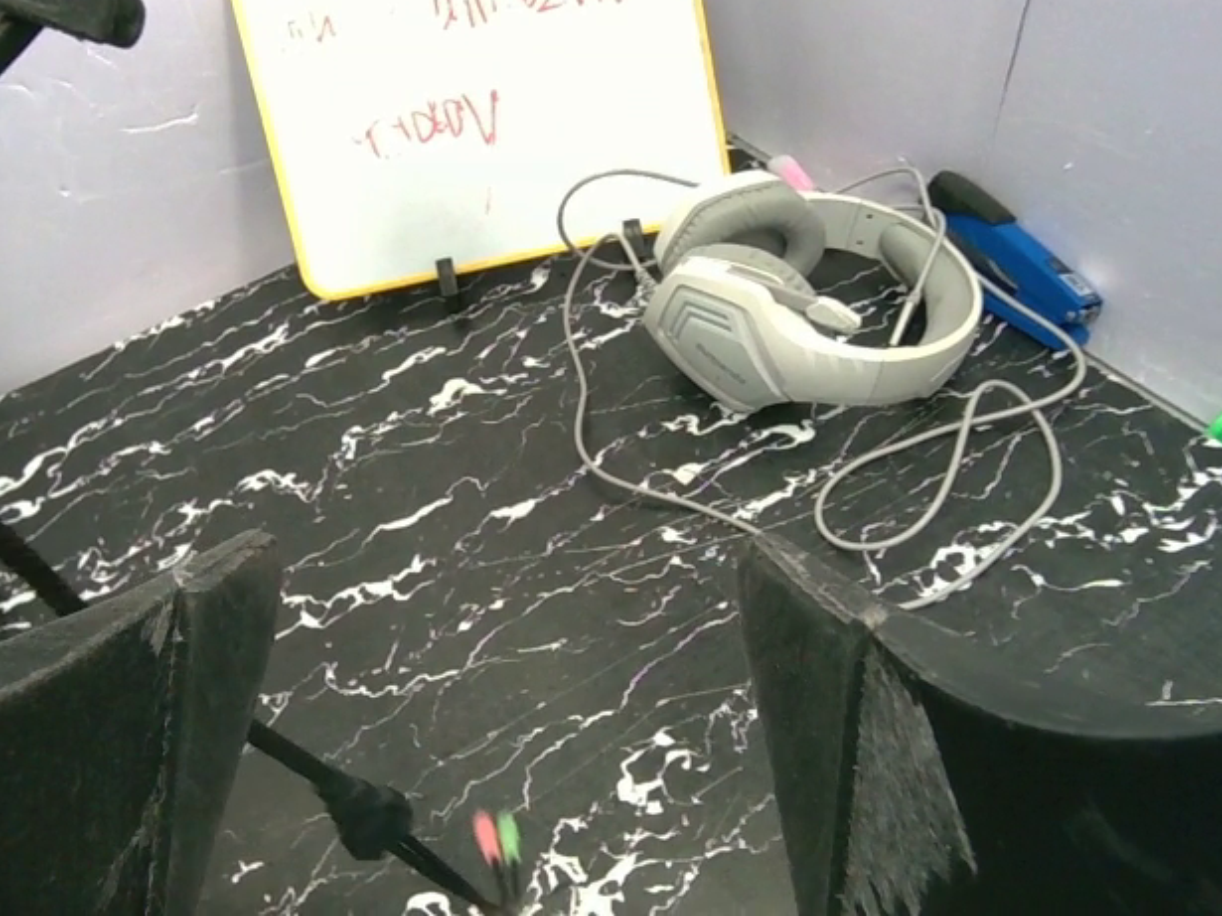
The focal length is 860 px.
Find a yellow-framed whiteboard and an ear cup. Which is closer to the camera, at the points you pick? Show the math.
Yellow-framed whiteboard: at (463, 82), depth ~ 66.3 cm
Ear cup: at (750, 211), depth ~ 56.0 cm
Compare the depths: 56.0 < 66.3
Closer: ear cup
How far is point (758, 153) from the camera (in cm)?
79.3
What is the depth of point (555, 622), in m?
0.486
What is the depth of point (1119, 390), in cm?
52.2
